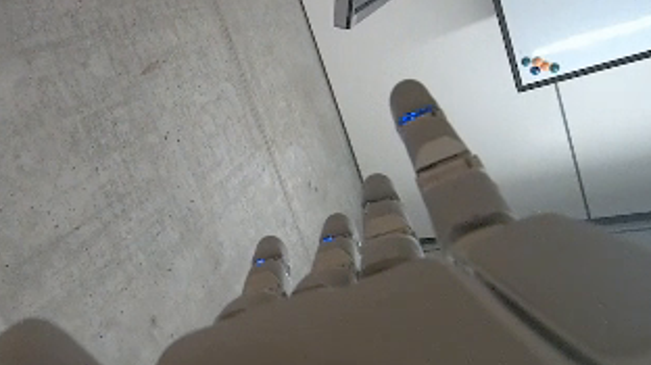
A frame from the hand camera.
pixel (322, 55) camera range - 2.41 m
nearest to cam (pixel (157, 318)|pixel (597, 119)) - Pixel (157, 318)
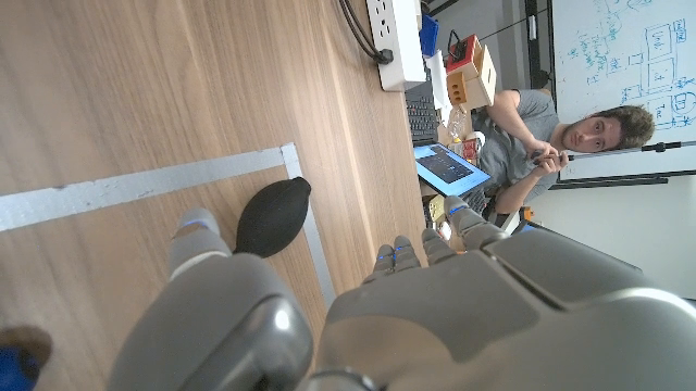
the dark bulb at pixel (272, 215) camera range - 0.21 m
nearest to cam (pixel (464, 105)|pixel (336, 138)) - Pixel (336, 138)
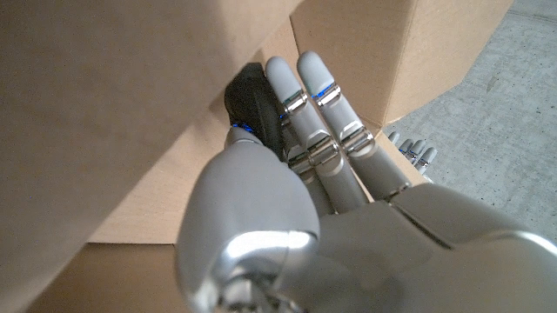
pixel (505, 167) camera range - 0.77 m
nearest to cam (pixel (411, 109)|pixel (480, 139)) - Pixel (411, 109)
